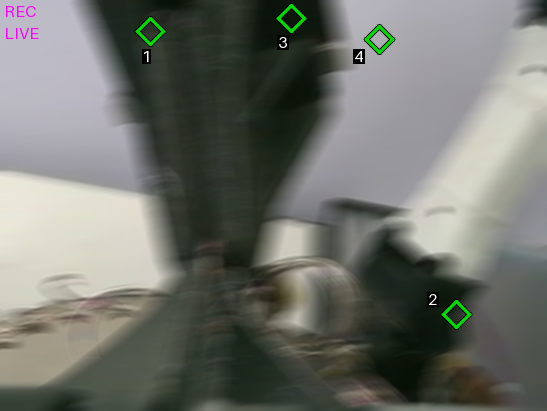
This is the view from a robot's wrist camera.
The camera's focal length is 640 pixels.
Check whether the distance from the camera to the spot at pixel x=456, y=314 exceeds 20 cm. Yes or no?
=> Yes.
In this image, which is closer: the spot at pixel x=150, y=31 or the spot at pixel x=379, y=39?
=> The spot at pixel x=150, y=31 is nearer the lens.
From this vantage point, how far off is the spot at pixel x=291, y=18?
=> It's roughly 18.8 cm from the lens.
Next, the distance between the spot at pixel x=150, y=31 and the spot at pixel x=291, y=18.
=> My estimate is 4.4 cm.
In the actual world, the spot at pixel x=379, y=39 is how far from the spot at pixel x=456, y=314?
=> Close to 35.7 cm.
